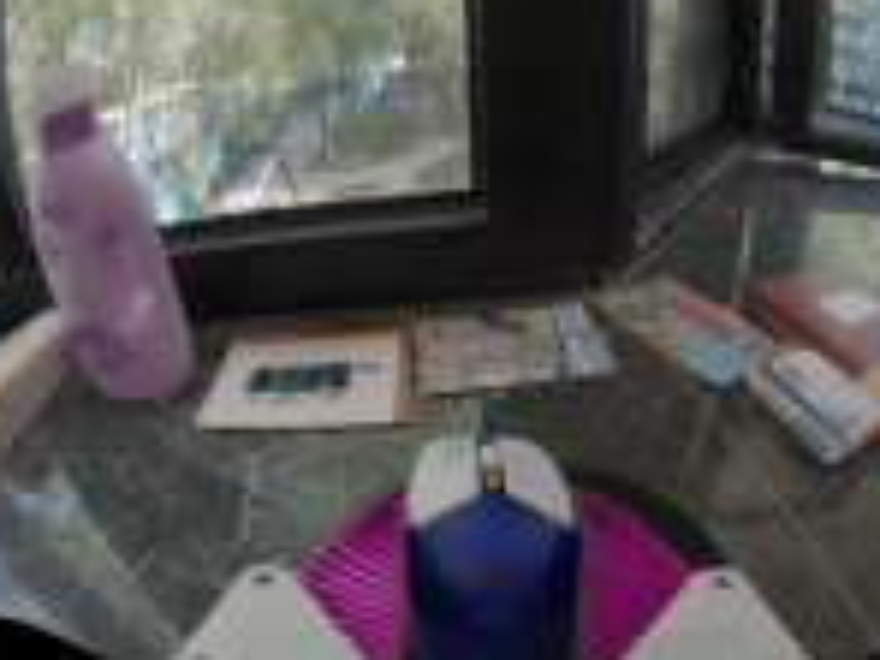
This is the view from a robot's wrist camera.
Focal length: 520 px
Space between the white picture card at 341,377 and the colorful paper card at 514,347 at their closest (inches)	0.4
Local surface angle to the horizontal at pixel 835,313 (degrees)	1
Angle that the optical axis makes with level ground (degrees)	34
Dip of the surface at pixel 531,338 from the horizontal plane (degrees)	1
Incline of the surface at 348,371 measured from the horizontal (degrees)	0
